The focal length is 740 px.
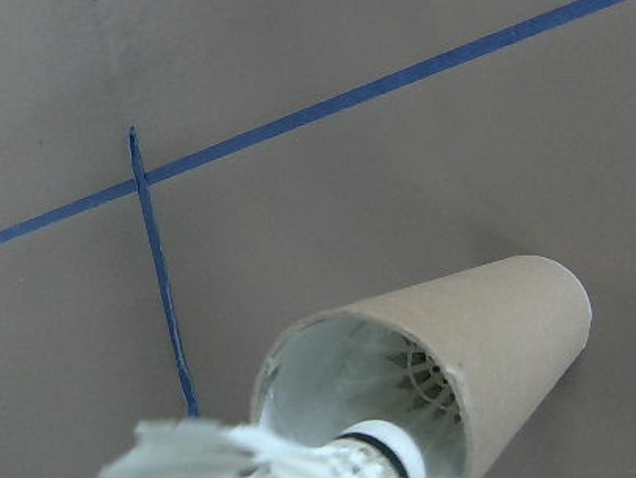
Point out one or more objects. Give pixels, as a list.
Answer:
- tube (498, 317)

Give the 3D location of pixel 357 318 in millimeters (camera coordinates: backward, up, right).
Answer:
(-213, -23, 12)

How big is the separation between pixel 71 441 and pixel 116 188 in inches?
7.88

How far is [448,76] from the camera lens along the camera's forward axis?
0.427 metres

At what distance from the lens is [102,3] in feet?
1.803

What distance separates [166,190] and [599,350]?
305 mm

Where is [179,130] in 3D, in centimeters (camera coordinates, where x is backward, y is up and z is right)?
(-52.1, 7.7, -9.8)

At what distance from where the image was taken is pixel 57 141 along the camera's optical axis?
0.577 meters

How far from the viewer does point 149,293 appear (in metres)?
0.538

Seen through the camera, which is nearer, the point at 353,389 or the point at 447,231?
the point at 353,389

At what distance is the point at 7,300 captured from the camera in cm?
60.9

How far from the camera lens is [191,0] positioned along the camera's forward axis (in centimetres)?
51.2

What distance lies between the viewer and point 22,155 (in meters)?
0.595

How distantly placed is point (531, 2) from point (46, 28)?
378mm

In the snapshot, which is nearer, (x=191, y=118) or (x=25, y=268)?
(x=191, y=118)

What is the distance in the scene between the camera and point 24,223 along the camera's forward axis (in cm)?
59.7

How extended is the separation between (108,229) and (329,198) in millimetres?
187

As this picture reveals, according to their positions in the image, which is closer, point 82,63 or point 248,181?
point 248,181
